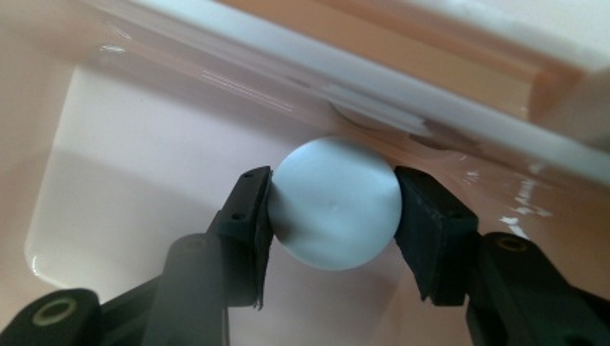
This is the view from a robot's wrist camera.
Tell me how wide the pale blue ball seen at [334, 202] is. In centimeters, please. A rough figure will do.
4 centimeters

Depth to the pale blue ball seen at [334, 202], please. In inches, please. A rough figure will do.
3 inches

